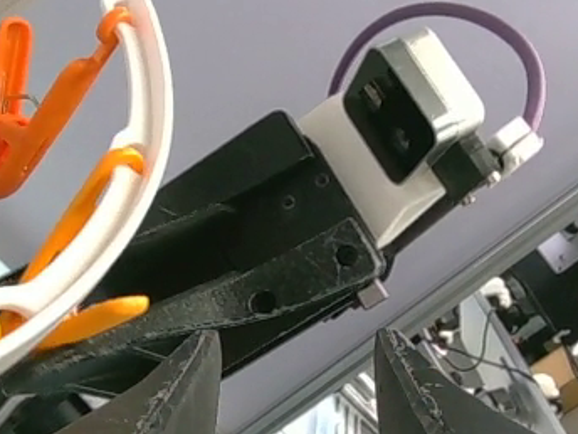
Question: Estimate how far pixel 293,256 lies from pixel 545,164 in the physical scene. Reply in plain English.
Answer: Close to 65.7 centimetres.

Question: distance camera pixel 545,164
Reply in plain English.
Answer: 79.5 centimetres.

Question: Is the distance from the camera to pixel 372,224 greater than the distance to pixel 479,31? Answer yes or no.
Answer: no

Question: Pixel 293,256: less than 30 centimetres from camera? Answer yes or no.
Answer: yes

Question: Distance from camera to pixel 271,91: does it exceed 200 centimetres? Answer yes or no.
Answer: no

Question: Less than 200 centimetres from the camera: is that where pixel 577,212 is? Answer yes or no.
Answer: yes

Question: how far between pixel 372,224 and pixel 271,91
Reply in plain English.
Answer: About 55.9 centimetres.

